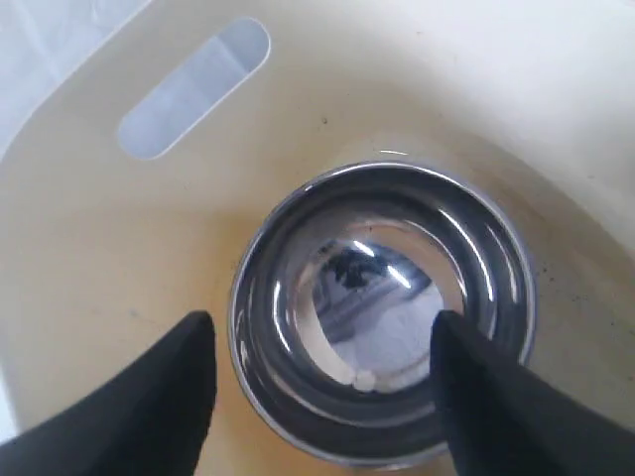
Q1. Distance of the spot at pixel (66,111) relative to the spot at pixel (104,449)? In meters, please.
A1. 0.144 meters

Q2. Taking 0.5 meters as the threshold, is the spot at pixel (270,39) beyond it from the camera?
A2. No

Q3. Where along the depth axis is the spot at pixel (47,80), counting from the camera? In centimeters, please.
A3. 30.8 centimeters

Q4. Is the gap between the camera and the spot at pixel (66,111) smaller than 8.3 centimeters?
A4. No

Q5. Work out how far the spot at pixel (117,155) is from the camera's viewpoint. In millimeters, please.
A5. 193 millimeters

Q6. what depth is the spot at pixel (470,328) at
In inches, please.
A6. 4.1 inches

